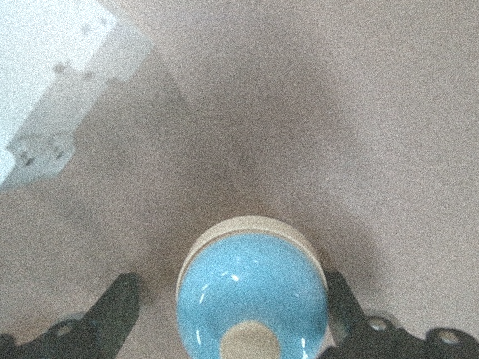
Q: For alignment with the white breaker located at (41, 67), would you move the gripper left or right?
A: The side of the gripper that the white breaker located at (41, 67) is on is the left.
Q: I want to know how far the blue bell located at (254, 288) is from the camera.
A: In camera coordinates, the blue bell located at (254, 288) has a depth of 10.9 centimeters.
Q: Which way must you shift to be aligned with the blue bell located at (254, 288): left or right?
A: Relative to my fingers, the blue bell located at (254, 288) is on my right.
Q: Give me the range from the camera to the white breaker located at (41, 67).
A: Seen from the camera, the white breaker located at (41, 67) lies at a depth of 9.9 centimeters.
